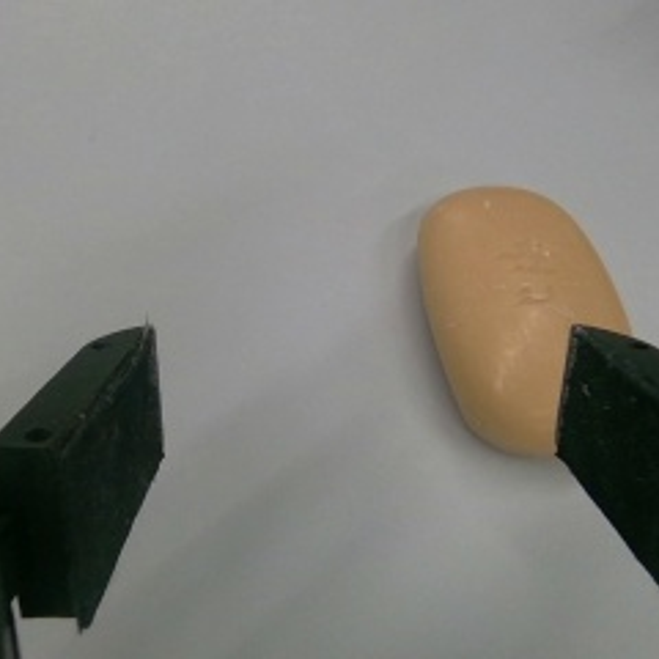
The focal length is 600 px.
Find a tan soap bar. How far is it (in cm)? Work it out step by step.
Location: (517, 281)
Endpoints: (436, 346), (613, 287)
Apparent span = √((613 − 436)² + (346 − 287)²) = 187 px
True span ≈ 5.4 cm
Distance from the camera = focal length × true span / apparent span = 600 × 5.4 / 187 = 17.3 cm
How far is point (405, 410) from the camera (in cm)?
17.2
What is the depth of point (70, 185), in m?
0.211
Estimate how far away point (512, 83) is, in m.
0.254
